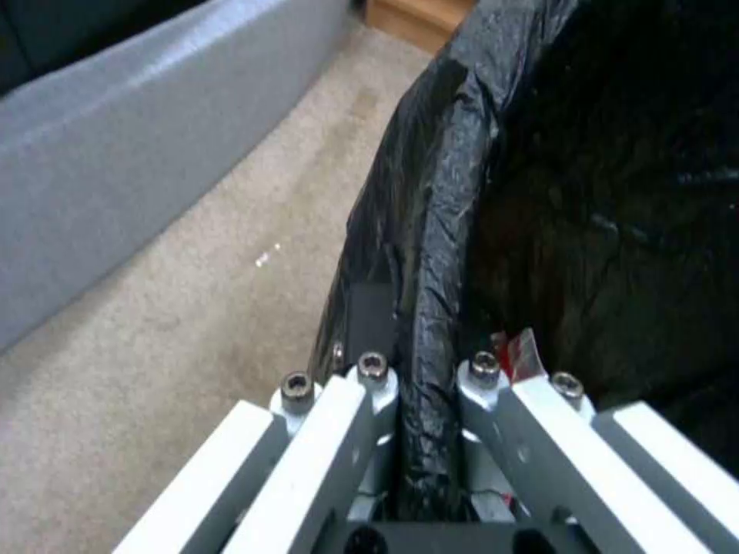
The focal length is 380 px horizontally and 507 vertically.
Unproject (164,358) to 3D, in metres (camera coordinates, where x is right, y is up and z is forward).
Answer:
(-0.238, -0.072, 0.435)

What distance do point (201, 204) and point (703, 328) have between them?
561 mm

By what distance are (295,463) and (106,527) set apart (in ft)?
1.292

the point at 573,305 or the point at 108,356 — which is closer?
the point at 573,305

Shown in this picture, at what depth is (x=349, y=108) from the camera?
2.359ft

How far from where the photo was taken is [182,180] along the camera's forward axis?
19.84 inches

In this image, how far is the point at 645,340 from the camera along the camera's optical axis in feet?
0.742

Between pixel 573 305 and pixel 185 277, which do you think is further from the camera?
pixel 185 277

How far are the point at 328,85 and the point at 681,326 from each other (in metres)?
0.663

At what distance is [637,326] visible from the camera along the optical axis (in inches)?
9.01

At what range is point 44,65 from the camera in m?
0.346

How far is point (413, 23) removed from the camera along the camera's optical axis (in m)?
0.851

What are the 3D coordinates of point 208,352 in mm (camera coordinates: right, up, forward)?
(-191, -69, 446)

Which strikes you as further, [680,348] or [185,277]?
[185,277]

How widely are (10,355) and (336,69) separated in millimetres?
622

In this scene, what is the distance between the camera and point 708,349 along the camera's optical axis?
7.96 inches

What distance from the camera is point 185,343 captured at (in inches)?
17.59

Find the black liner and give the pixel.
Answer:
(431,255)
